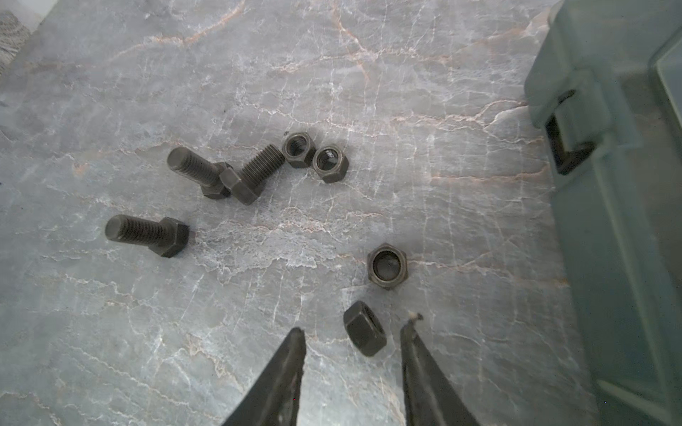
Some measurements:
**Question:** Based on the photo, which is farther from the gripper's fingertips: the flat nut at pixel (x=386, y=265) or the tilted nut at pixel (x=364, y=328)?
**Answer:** flat nut

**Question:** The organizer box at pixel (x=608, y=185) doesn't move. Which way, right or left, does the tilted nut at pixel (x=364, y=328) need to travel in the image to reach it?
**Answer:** right

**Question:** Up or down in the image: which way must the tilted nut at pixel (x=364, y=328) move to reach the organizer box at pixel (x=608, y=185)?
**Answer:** up

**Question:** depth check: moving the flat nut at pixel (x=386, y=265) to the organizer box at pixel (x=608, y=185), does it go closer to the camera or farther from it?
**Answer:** closer

